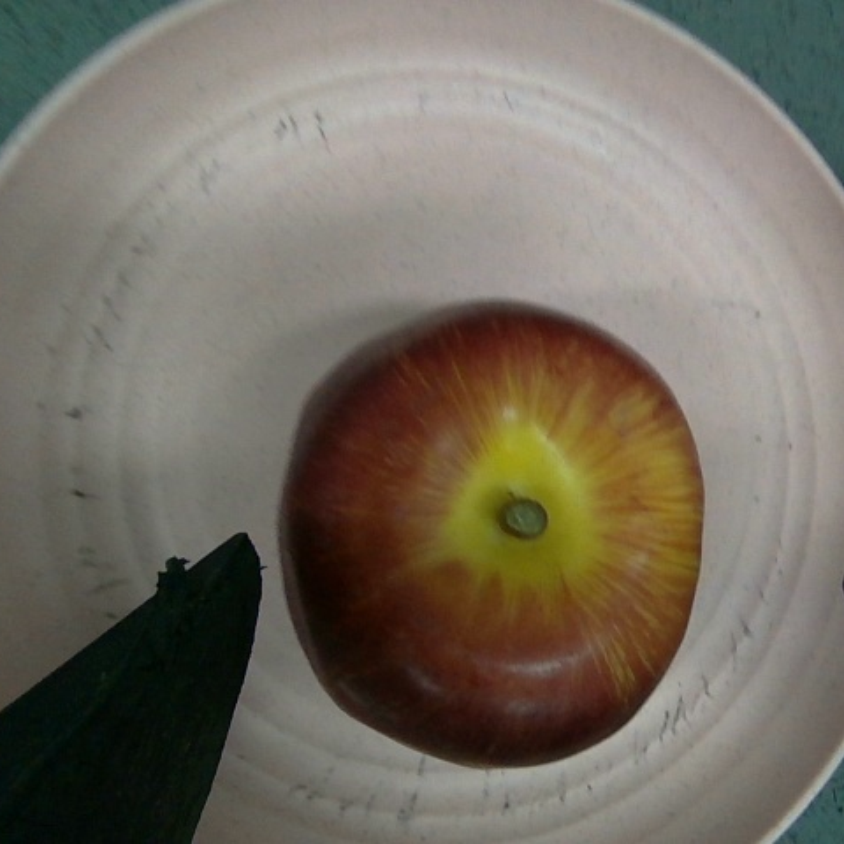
1. How far apart are the jaw tips and the plate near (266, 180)?
~12.4 centimetres
2. Gripper-to-apple alignment offset, please.
left: 0.8 centimetres, up: 0.7 centimetres
3. How much further along its pointing direction must the tool tip go to reach the level of the apple?
~0.6 centimetres
